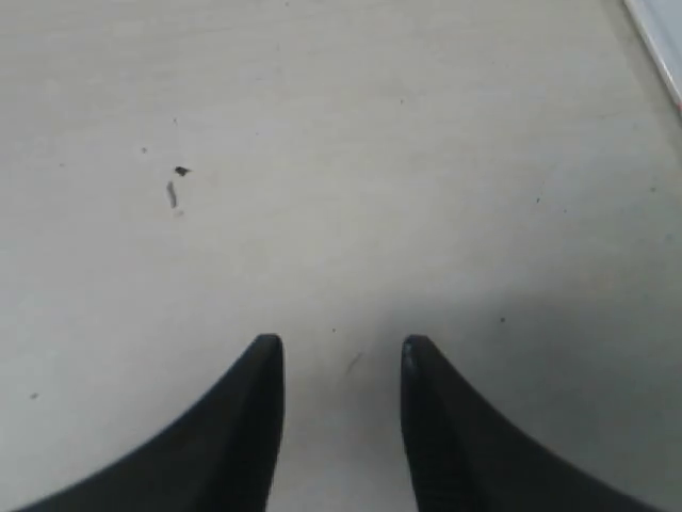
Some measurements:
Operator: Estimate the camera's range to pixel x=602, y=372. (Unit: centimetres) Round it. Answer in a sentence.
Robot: Measured from the camera, pixel x=602, y=372 is 18 centimetres away.
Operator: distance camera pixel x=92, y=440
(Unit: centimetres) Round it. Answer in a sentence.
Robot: Looking through the camera, pixel x=92, y=440 is about 15 centimetres away.
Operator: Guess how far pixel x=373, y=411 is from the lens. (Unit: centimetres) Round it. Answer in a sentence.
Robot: Looking through the camera, pixel x=373, y=411 is about 17 centimetres away.
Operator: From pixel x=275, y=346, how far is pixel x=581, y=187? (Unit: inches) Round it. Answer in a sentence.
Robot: The direct distance between pixel x=275, y=346 and pixel x=581, y=187 works out to 6 inches.
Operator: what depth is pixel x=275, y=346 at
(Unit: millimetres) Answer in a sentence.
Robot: Relative to the camera, pixel x=275, y=346 sits at a depth of 107 millimetres.
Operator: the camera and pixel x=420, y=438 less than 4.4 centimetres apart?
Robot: No
